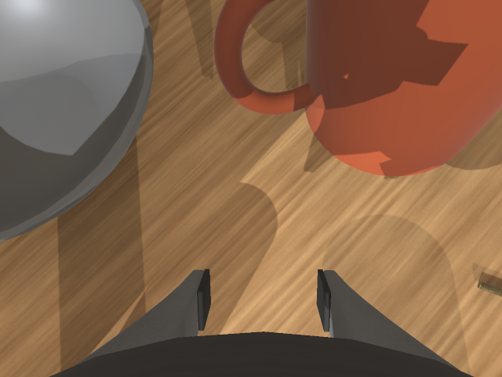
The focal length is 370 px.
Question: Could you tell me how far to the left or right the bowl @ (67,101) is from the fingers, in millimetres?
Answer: left 112

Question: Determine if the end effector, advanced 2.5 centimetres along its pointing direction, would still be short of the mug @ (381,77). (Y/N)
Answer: N.

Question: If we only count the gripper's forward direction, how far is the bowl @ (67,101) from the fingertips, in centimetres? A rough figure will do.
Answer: 10

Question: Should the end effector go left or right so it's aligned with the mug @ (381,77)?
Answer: right

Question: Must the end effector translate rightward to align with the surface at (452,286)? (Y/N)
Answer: Y.

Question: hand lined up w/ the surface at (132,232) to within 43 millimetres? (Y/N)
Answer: N.

